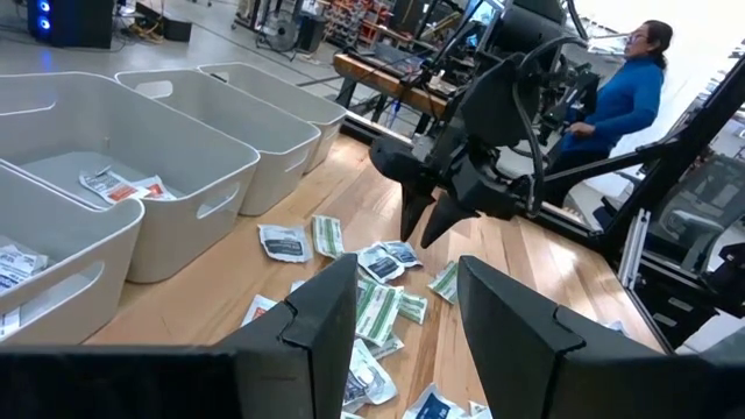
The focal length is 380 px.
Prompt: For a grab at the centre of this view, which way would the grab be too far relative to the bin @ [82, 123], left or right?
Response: right

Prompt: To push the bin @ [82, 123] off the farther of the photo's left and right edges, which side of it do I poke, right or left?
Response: left

